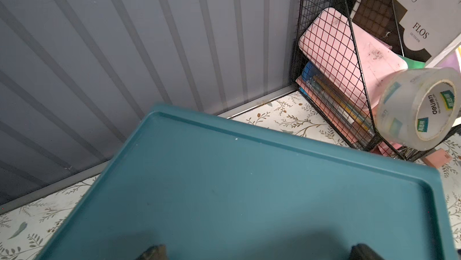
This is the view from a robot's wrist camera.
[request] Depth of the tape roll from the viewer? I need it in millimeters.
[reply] 252 millimeters
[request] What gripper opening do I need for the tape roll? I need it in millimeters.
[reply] 117 millimeters
